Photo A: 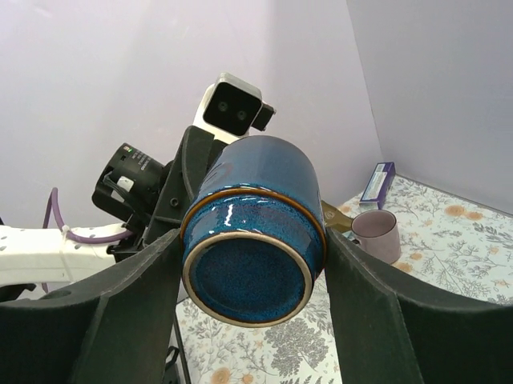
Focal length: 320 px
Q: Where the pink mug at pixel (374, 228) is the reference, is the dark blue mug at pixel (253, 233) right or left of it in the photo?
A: left
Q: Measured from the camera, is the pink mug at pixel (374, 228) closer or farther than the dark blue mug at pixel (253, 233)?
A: farther
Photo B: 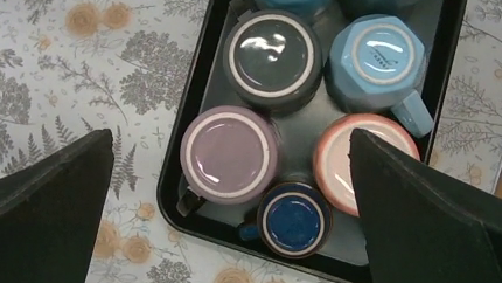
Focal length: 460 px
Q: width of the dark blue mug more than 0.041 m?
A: yes
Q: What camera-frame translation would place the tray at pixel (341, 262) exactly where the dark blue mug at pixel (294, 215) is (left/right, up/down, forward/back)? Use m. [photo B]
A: left 0.053, up 0.063, back 0.062
